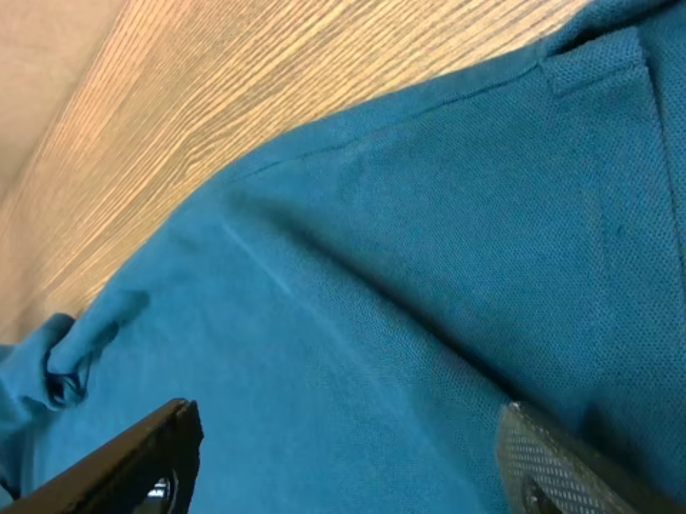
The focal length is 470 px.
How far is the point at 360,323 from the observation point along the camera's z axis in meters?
0.176

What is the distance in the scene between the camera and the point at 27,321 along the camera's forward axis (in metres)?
0.507

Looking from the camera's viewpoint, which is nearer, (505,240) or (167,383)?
(505,240)

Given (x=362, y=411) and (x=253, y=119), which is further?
(x=253, y=119)

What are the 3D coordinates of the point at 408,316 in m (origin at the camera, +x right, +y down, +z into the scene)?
(0.024, 0.022, 0.171)

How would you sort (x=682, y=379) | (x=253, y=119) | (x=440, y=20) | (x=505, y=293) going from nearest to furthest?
(x=682, y=379) → (x=505, y=293) → (x=440, y=20) → (x=253, y=119)

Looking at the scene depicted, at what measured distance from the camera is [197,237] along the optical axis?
0.260 m

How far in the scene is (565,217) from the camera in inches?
5.53

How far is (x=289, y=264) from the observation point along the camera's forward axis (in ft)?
0.665

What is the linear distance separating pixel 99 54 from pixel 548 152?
1.310 ft

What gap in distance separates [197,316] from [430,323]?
0.521 ft

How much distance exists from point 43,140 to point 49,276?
0.484 feet

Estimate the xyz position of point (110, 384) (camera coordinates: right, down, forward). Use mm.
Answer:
(-177, 98, 353)

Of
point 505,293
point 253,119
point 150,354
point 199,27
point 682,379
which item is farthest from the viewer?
point 150,354

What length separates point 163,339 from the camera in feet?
0.993

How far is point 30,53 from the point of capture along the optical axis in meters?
0.395

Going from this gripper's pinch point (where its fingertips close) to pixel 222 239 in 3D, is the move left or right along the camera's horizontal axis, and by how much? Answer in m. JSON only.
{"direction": "left", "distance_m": 0.065}

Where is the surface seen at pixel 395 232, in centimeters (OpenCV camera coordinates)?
(2.1, -1.0, 18.3)

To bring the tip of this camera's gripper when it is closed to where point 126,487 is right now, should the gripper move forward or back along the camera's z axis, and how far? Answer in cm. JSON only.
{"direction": "back", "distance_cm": 2.9}

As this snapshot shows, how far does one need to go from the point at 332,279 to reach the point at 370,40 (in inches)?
4.08

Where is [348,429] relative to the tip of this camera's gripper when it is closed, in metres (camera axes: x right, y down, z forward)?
(0.001, 0.038, 0.100)

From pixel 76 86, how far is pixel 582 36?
0.447 meters

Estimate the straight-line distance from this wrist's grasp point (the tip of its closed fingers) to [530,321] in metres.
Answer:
0.079

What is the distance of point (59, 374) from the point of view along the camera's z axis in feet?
1.236

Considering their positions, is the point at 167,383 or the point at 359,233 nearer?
the point at 359,233

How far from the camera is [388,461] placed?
18.0 cm
